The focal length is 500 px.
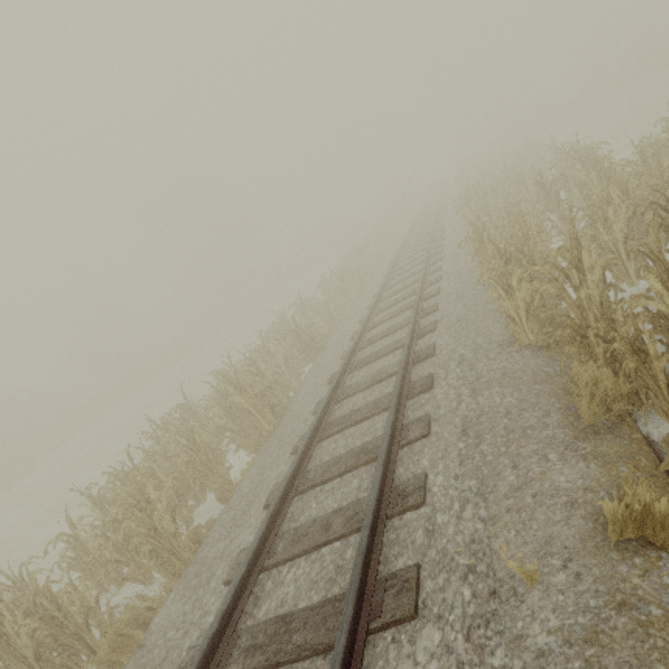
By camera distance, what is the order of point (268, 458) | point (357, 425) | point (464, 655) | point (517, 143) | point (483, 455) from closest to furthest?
point (464, 655), point (483, 455), point (357, 425), point (268, 458), point (517, 143)

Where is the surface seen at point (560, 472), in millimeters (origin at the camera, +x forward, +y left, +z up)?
(4262, -2030, -1228)

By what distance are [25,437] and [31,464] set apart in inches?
522

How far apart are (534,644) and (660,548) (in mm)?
1151

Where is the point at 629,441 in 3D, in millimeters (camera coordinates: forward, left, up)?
(4624, -2912, -1052)

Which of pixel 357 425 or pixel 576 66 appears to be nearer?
pixel 357 425

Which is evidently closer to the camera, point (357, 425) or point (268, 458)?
point (357, 425)

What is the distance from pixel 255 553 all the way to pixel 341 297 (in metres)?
14.3

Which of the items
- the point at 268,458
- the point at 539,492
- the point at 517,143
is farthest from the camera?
the point at 517,143

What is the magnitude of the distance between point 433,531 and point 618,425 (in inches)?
88.8

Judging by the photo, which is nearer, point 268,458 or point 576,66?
point 268,458

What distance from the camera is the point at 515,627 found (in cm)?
324

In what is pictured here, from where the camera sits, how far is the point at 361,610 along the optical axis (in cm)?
391

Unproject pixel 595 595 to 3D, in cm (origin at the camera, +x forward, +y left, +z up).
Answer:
(310, -170, -169)

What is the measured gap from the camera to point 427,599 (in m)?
3.72

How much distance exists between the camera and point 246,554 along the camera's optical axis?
5484 millimetres

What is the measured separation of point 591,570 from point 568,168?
13.0 metres

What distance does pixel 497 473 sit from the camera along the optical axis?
15.5ft
